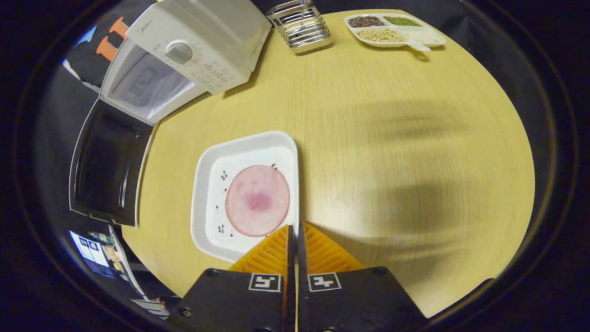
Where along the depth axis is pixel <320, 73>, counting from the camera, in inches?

7.8 inches, roughly.

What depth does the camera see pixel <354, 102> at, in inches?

It's about 6.5 inches away.

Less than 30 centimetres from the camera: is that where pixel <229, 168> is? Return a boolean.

true

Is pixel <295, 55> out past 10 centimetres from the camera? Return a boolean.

true

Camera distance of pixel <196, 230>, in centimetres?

Roughly 17.9 centimetres.

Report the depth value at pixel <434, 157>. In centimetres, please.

Approximately 11.8 centimetres.

